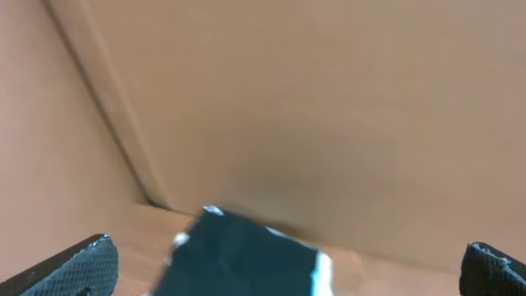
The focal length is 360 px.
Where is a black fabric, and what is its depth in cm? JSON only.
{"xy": [239, 270], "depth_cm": 47.9}
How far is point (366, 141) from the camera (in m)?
0.493
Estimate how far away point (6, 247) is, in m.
0.508
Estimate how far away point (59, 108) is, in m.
0.547
